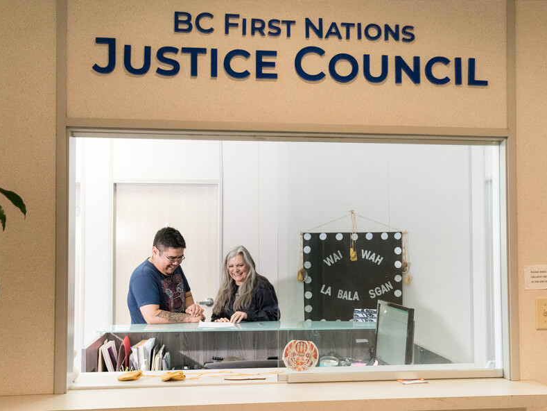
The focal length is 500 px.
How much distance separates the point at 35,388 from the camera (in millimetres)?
1986

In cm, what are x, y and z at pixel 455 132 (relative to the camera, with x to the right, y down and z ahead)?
(79, -32, 218)

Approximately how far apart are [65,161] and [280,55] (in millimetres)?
984

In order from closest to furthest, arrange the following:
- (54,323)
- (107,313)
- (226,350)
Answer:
(54,323) < (226,350) < (107,313)

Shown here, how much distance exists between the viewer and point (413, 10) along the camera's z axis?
7.17 feet

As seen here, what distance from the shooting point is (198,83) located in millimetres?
2085

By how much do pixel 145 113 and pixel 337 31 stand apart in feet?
2.88

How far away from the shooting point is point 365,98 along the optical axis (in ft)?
7.07

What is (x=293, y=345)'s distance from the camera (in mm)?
2187

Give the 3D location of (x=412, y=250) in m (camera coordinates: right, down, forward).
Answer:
(0.63, 0.20, 2.28)

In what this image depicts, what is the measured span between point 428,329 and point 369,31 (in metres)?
1.34

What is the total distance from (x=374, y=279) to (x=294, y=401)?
0.66 m

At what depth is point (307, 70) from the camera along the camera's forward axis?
84.1 inches

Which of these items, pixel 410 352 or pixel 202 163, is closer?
pixel 410 352

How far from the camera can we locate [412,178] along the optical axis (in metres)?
2.29

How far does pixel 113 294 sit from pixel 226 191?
1426mm

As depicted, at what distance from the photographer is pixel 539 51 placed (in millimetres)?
2240

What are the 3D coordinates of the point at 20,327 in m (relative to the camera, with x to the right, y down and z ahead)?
(-1.00, 0.48, 1.99)

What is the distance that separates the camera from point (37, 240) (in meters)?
2.00

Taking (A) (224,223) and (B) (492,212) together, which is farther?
(A) (224,223)

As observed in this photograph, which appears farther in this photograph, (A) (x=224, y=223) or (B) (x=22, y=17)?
(A) (x=224, y=223)

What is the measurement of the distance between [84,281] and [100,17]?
3181mm

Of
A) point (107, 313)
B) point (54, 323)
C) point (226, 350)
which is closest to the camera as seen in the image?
point (54, 323)
